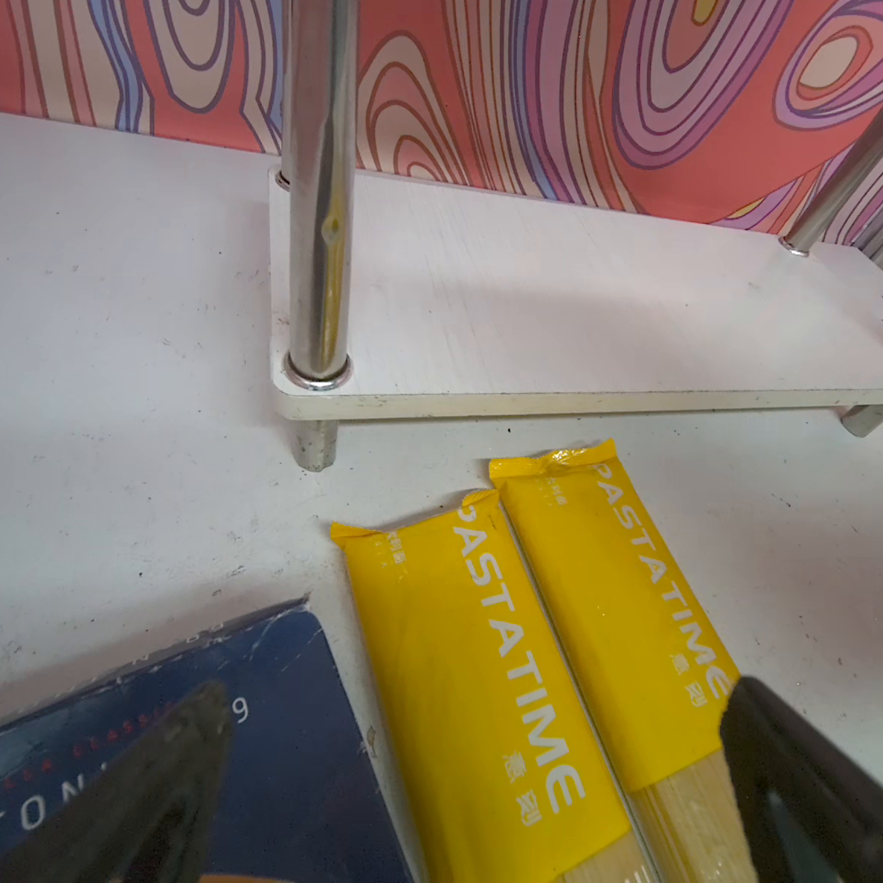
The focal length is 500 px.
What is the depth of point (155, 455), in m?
0.26
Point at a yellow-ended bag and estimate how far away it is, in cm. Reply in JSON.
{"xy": [520, 813], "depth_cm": 18.0}
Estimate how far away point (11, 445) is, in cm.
24.0
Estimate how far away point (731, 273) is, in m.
0.41
